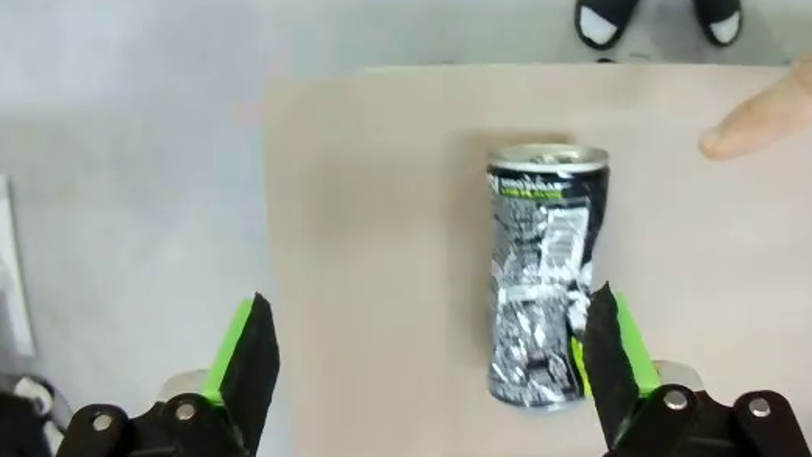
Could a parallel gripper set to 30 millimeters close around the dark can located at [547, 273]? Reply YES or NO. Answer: NO
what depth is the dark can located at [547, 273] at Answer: 218 millimeters
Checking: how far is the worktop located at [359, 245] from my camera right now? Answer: 263 millimeters
